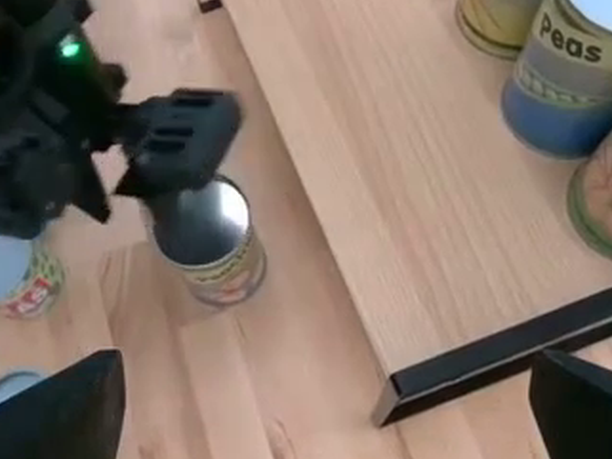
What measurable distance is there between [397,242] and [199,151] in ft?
0.376

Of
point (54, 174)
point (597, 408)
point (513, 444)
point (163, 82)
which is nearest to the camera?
point (597, 408)

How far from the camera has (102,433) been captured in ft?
0.295

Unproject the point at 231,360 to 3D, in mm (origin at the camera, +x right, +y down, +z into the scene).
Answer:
(-56, 98, 457)

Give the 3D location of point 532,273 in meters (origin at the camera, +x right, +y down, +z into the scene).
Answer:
(0.115, 0.023, 0.318)

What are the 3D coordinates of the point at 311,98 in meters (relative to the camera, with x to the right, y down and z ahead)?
(0.003, -0.076, 0.367)

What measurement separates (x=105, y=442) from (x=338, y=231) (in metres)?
0.248

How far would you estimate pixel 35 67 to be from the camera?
0.884 ft

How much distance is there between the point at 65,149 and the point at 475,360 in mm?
216

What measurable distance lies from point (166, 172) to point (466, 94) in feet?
0.595

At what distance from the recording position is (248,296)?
1.556ft

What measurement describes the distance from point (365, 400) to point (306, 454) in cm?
5.7

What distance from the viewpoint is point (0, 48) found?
0.246m

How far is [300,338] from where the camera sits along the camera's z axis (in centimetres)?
46.1

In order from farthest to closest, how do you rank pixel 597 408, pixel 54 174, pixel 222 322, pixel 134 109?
pixel 222 322, pixel 134 109, pixel 54 174, pixel 597 408

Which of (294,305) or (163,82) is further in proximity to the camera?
(163,82)

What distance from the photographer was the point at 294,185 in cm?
50.8

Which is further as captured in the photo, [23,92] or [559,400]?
[23,92]

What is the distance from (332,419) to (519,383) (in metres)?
0.135

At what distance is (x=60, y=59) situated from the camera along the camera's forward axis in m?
0.281

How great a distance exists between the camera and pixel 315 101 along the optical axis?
366 mm

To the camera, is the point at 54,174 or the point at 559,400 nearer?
the point at 559,400

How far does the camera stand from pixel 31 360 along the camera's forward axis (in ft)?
1.523
